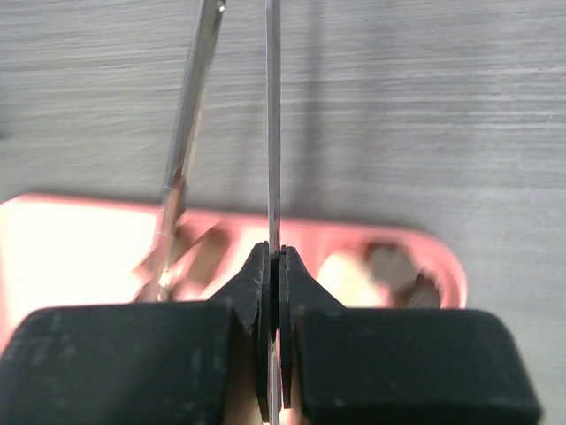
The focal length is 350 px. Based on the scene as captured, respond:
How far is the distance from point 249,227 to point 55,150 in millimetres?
149

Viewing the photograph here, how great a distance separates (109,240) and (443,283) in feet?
0.698

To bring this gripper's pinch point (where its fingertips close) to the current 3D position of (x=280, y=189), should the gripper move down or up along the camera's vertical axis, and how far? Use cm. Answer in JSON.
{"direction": "up", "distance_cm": 3.2}

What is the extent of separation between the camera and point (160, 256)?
0.212 metres

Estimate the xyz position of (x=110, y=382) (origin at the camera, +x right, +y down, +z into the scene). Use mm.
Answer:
(-15, 15, 30)

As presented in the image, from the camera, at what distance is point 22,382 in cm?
3.0

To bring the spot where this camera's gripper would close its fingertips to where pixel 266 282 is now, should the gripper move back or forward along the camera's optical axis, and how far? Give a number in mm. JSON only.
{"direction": "back", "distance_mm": 51}

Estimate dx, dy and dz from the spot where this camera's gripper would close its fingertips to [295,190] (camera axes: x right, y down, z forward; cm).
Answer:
(1.0, -3.1, 5.8)

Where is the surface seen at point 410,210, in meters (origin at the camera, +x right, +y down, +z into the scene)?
(0.071, -0.001, 0.195)

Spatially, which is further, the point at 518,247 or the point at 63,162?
the point at 63,162

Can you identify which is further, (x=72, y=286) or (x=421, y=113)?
(x=72, y=286)

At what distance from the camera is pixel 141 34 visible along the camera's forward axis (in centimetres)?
21.3

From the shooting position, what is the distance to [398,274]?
7.35 inches

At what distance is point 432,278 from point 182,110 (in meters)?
0.176

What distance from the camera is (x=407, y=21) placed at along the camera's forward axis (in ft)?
0.595

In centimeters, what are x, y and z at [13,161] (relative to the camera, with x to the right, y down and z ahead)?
(-19.5, -3.6, 24.7)

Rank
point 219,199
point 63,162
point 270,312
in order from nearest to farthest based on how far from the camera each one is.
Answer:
1. point 270,312
2. point 219,199
3. point 63,162

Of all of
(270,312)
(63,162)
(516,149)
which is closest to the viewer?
(270,312)

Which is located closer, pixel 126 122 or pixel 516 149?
pixel 516 149

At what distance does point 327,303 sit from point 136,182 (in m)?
0.184

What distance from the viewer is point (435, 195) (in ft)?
0.627

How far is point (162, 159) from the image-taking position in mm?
222

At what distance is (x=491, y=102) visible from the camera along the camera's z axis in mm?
179

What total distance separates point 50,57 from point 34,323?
26.1 centimetres

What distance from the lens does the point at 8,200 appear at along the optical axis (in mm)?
252

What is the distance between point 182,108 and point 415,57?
137 millimetres

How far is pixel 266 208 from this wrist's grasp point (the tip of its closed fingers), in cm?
6.6
